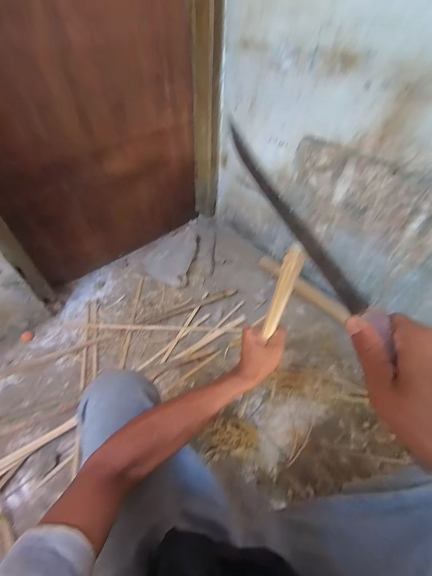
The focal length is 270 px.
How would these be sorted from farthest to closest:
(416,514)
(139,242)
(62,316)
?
(139,242) > (62,316) > (416,514)

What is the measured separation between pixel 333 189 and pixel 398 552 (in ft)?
2.891

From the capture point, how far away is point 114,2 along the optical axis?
2.470 ft

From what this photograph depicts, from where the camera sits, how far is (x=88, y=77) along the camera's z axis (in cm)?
80.3

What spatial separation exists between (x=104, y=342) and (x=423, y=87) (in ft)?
3.870

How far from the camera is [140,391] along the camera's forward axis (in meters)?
0.436

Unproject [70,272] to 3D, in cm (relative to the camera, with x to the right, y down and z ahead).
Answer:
(-61.9, -6.4, 113.4)

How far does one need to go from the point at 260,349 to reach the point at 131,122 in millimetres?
956

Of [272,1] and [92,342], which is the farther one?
[92,342]

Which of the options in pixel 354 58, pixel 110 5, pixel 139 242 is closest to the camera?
pixel 354 58

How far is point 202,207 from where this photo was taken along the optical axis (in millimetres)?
1396

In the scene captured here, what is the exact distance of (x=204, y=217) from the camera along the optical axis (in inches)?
56.30

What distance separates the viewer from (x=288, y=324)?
1.059m

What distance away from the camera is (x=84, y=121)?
85.3 centimetres

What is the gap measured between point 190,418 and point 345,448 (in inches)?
25.75

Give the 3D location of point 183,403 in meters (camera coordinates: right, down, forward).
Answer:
(-0.050, 0.177, 0.408)

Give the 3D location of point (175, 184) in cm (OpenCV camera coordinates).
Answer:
(-19.0, -49.1, 126.1)

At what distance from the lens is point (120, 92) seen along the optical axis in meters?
0.889

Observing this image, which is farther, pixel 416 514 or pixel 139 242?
pixel 139 242

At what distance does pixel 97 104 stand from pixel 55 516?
40.70 inches

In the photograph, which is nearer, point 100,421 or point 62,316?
point 100,421

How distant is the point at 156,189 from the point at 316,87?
2.372 ft

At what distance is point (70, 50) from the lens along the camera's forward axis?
2.422 ft
